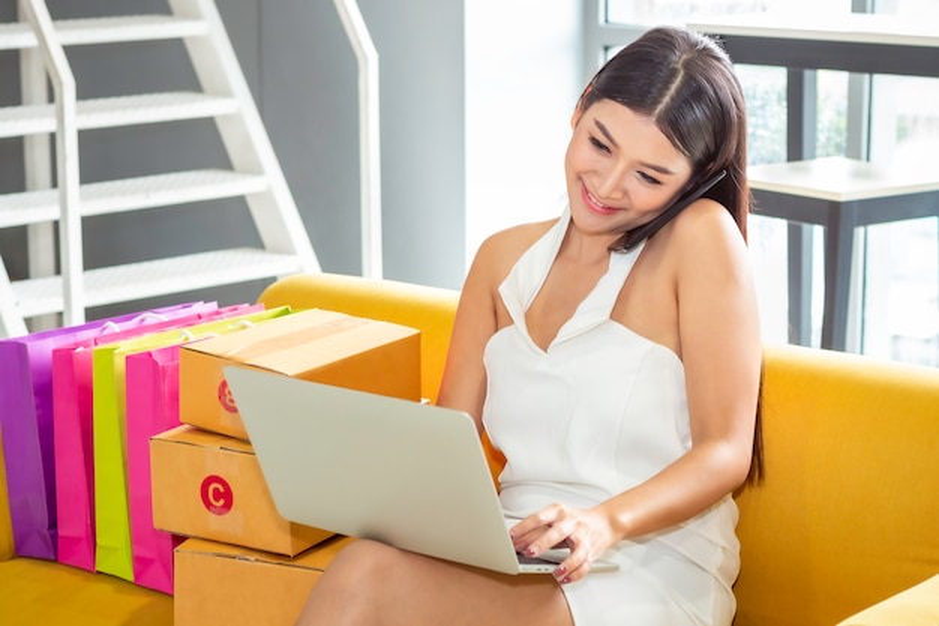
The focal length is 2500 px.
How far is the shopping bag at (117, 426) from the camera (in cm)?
329.7
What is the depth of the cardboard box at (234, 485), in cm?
310.2
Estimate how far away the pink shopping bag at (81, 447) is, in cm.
333.1
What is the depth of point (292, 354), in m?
3.135
